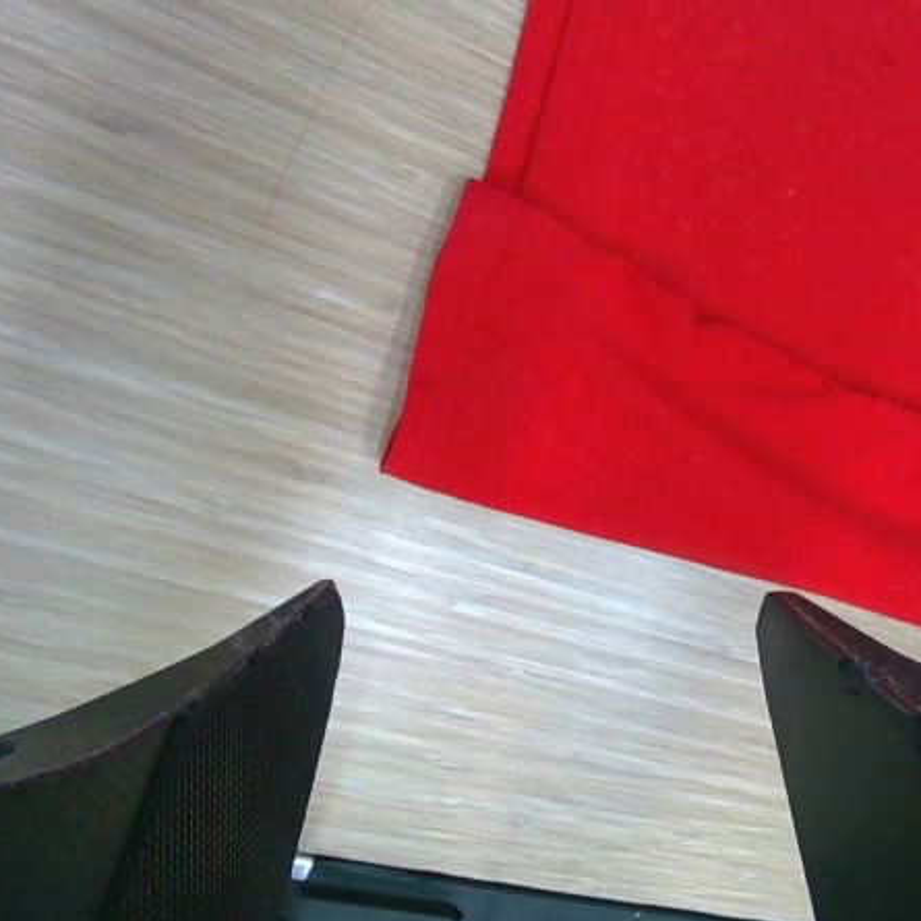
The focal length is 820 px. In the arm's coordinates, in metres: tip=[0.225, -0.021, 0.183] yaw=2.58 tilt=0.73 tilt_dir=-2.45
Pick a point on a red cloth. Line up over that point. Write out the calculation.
Red cloth: pixel (833, 299)
Going straight down, the gripper lands at: (443, 468)
Gap right in the image ≈ 0.165 m
Gap up in the image ≈ 0.065 m
Image right, in the arm's axes = (cos(yaw), sin(yaw)) = (cos(2.58), sin(2.58)) = (-0.846, 0.533)
Image up, in the arm's axes = (-sin(yaw), cos(yaw)) = (-0.533, -0.846)
Move = gap right × image right + gap up × image up = 0.165 × (-0.846, 0.533) + 0.065 × (-0.533, -0.846) = (-0.174, 0.033) m
Target = tip + move = (0.225, -0.021) + (-0.174, 0.033) = (0.051, 0.012) m
Distance to move = √((-0.174)² + 0.033²) = 0.177 m
Lined up already (within 0.02 m)? 0.177 ≥ 0.02, so no
